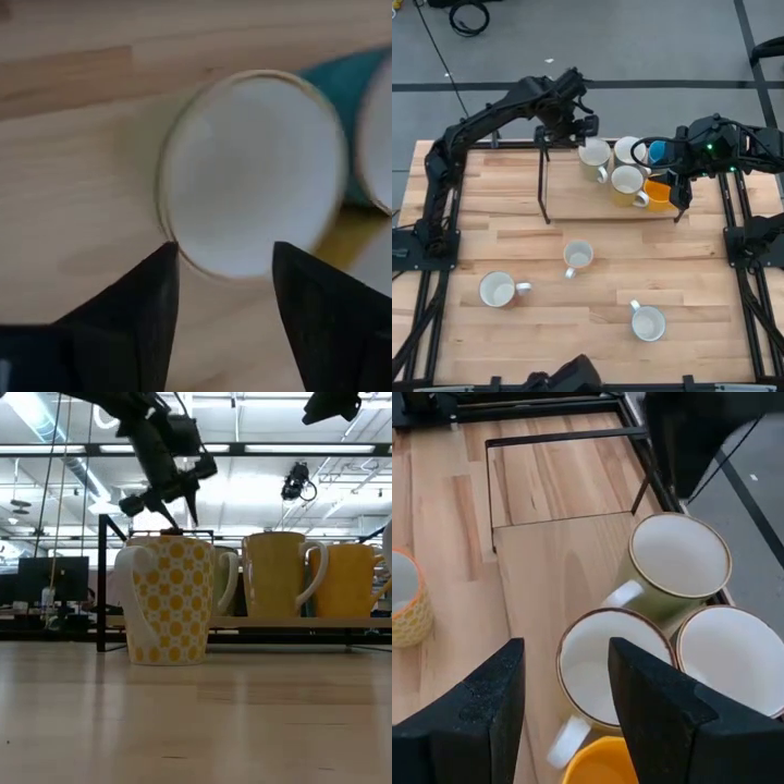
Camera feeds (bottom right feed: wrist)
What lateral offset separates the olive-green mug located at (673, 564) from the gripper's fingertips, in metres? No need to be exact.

Right by 0.11 metres

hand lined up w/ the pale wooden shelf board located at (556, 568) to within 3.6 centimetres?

Nope

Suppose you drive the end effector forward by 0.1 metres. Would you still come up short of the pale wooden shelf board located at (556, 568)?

Yep

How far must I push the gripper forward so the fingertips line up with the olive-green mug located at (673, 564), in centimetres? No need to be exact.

Approximately 21 centimetres

